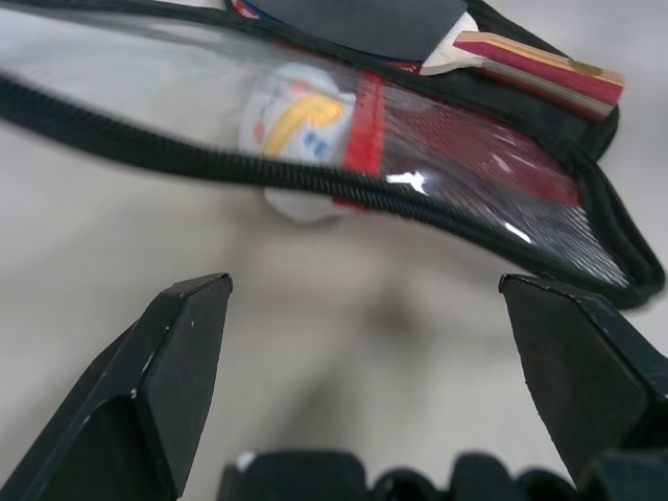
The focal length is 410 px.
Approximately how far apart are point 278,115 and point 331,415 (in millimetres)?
108

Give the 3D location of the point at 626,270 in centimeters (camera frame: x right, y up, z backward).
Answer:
(10.5, -0.7, -14.6)

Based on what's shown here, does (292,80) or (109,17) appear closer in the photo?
(292,80)

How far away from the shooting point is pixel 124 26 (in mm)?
236

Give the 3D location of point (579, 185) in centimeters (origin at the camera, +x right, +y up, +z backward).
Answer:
(11.2, 3.1, -18.6)

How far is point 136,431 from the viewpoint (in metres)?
0.060

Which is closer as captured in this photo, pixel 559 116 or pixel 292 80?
pixel 292 80

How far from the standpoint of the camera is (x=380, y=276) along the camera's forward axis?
0.160 metres

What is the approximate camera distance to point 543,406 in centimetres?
8.5

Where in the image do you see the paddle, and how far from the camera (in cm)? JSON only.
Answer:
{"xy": [522, 68], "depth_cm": 24.3}

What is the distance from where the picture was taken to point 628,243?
15.3cm

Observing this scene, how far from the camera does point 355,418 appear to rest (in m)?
0.130

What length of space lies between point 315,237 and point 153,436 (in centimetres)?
11.4

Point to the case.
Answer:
[438,177]

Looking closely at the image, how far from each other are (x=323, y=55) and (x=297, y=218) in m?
0.102

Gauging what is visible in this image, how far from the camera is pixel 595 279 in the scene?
0.122 meters

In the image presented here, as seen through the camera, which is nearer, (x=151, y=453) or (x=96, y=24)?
(x=151, y=453)

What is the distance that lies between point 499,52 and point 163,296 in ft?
0.821

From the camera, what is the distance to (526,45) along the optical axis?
0.249m
